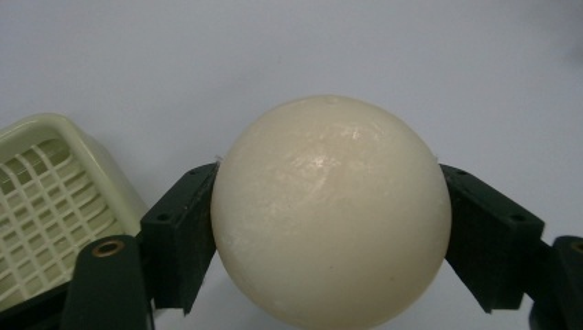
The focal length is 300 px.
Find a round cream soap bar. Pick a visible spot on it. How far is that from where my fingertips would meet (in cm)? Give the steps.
Where the fingertips would meet: pixel (317, 184), depth ≈ 11.4 cm
Round cream soap bar: pixel (333, 212), depth ≈ 6.7 cm
Forward = object depth - fingertip depth = 6.7 - 11.4 = -4.7 cm
Right of the fingertips ≈ 0.0 cm
Down from the fingertips ≈ 0.3 cm
Distance = sqrt(forward^2 + right^2 + down^2) = sqrt((-4.7)^2 + 0.0^2 + 0.3^2) = 4.7 cm
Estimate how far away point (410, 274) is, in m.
0.07
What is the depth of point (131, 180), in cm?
18.4
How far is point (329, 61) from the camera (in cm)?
23.0
